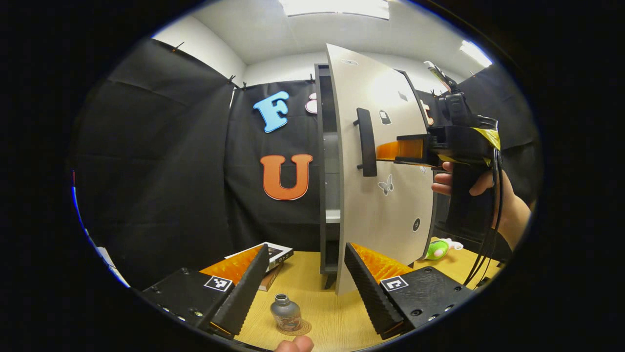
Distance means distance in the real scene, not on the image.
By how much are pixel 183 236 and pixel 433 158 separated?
103.4 cm

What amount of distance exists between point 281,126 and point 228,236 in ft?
2.869

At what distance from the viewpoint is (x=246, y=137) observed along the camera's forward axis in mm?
917

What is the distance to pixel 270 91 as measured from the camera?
963 mm

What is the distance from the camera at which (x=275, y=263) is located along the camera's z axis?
1.625 ft

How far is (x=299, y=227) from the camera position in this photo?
82.0 centimetres

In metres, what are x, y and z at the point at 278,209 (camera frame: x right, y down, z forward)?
(-0.184, 0.201, 0.850)

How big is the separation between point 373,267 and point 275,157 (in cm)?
86.9

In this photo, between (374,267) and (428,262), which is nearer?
(374,267)

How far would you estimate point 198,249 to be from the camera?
0.638 metres

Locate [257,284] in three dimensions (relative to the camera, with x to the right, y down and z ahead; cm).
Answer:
(-4.4, 9.9, 9.4)

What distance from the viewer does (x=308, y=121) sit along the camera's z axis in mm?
937

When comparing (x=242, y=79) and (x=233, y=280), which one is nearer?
(x=233, y=280)

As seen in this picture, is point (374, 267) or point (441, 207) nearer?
point (374, 267)

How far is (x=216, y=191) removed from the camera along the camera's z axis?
803 millimetres

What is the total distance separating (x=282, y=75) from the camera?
132.5cm

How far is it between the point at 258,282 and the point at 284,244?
816 millimetres

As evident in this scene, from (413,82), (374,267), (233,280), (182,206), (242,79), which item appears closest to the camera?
(233,280)

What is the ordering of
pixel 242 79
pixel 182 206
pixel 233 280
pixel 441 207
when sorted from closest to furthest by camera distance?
pixel 233 280 → pixel 182 206 → pixel 441 207 → pixel 242 79

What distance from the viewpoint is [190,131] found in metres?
0.645

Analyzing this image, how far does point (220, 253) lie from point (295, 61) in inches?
85.74

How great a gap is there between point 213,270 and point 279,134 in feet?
3.104

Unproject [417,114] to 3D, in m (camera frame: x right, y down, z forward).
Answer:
(0.343, -0.230, 0.379)
